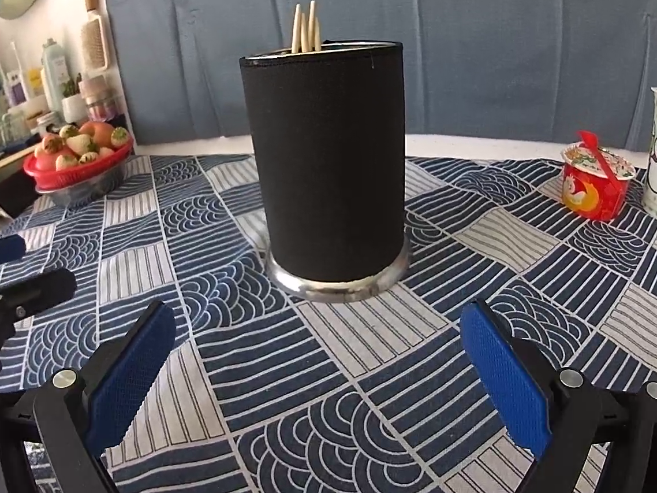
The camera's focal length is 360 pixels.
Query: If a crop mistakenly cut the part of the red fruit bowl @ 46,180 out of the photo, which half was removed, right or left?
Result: left
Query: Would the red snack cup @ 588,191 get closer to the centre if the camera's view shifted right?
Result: yes
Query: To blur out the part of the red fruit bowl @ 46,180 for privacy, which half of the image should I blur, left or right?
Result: left
